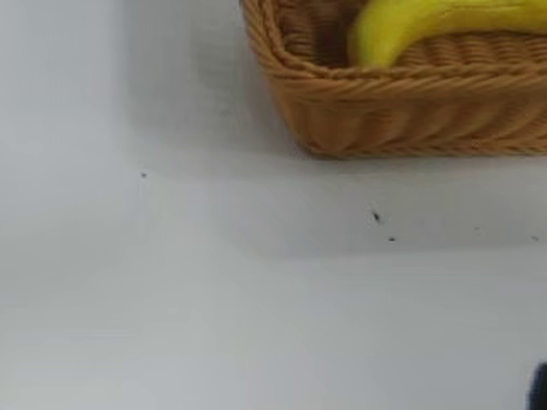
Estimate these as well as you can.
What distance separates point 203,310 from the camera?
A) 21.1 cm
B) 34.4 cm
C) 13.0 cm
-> B)
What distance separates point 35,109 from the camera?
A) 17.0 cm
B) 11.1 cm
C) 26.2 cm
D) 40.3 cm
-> D)
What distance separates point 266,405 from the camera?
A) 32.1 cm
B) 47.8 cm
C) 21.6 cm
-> A)
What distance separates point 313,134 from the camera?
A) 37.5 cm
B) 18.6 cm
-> A)
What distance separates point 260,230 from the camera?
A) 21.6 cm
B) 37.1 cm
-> B)
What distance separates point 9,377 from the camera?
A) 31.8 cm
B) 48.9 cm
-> A)
